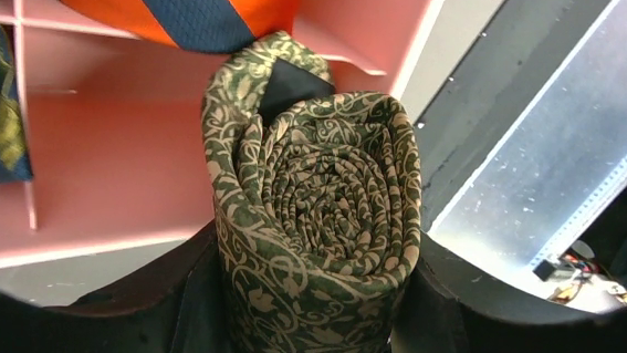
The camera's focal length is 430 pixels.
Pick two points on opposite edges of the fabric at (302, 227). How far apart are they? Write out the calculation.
True size ≈ 4.8 cm
Edges: (219, 238), (420, 213)
Size in pixels = √((420 − 219)² + (238 − 213)²) = 203 px
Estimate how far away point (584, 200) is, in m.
0.63
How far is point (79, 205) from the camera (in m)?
0.14
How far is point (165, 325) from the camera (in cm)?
6.6
